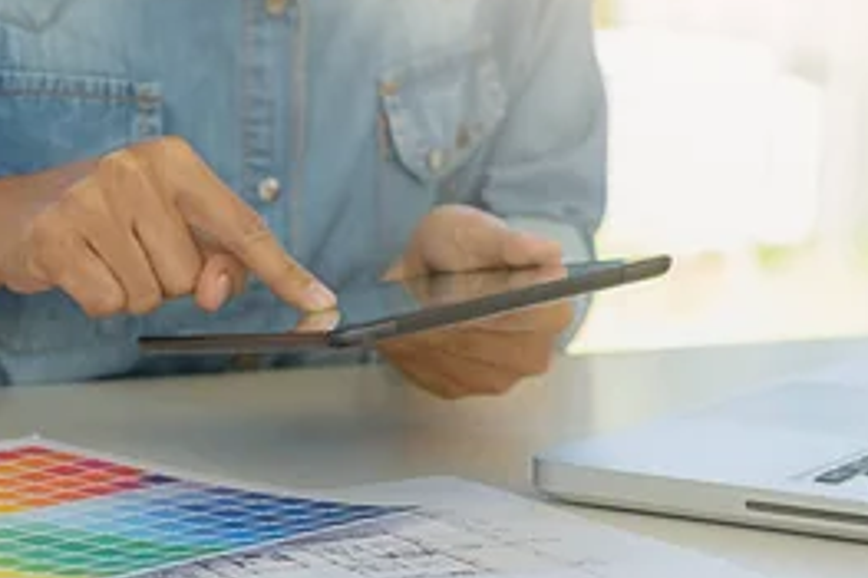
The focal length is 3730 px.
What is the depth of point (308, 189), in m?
2.092
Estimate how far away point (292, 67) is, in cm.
206.2
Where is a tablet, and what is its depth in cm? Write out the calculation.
Location: (410, 312)
Opposite edges: (146, 351), (668, 265)
Apparent size = sqrt((668 - 146)**2 + (351 - 265)**2) = 529 px
Real size ~ 22.9 cm
Depth = focal length * real size / apparent size = 3730 * 22.9 / 529 = 161.5 cm
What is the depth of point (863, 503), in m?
1.524
